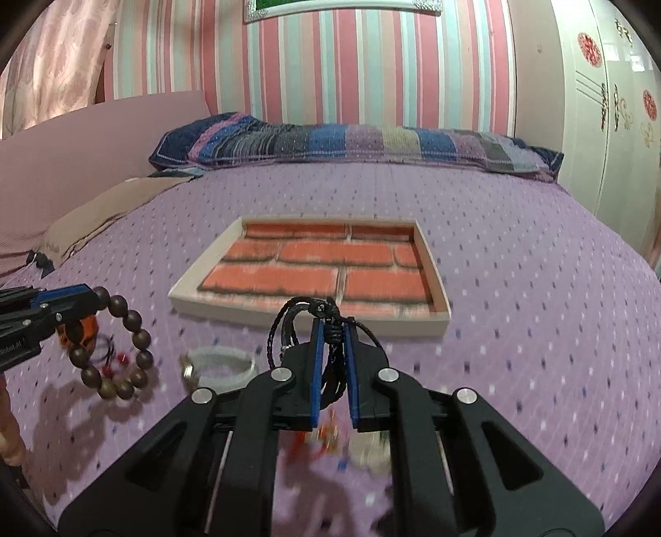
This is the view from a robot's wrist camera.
distance camera pixel x=231, y=259
15.8 in or so.
How much extra distance from the camera does pixel x=392, y=158 have compared with pixel x=405, y=200?
I'd say 15.2 in.
How far is pixel x=426, y=96 from where the picture was taken?
I'd say 51.6 in.
Pixel x=387, y=469 further away than pixel x=229, y=398? Answer yes or no.
Yes.
distance camera pixel x=446, y=372
Its depth is about 8.3 in.
